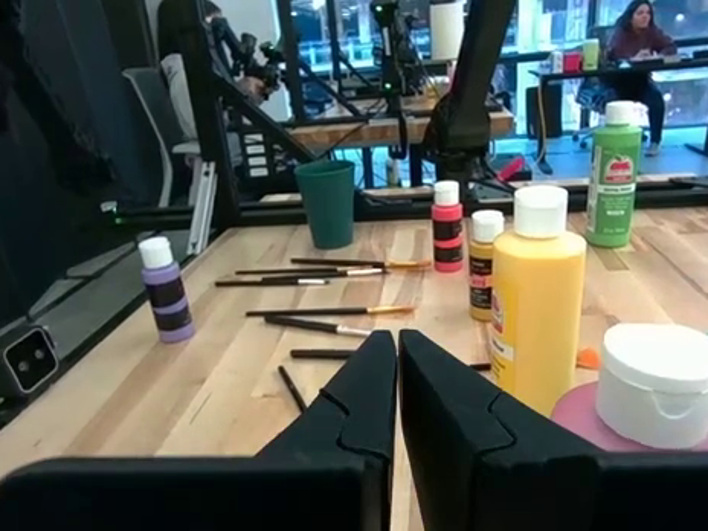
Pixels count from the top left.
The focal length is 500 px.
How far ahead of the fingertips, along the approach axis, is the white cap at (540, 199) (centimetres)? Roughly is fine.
Approx. 16 centimetres
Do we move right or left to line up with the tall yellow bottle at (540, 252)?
Right
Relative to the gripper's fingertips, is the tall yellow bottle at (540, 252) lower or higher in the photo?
Higher
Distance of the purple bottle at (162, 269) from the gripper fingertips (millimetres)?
Approx. 397 millimetres
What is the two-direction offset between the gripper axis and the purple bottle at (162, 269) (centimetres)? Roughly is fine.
19 centimetres to the left, 10 centimetres down
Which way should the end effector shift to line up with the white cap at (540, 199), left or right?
Right
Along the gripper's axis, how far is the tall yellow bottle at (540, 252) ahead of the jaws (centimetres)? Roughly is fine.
Approx. 15 centimetres
